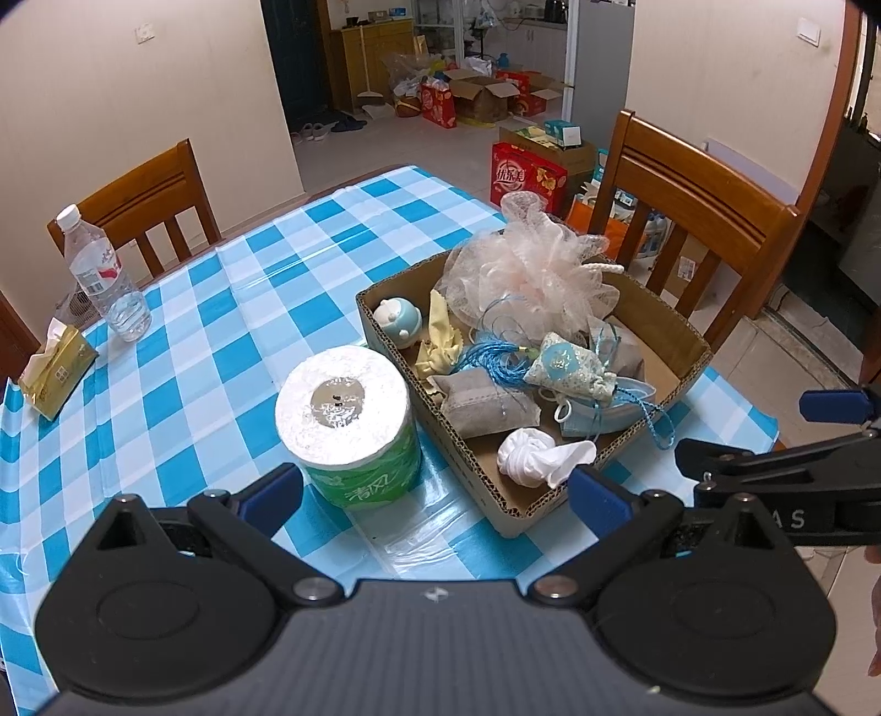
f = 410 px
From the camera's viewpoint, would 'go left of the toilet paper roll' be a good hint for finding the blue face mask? no
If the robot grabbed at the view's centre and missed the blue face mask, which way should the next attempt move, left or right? right
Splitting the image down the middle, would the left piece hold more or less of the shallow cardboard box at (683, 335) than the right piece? less
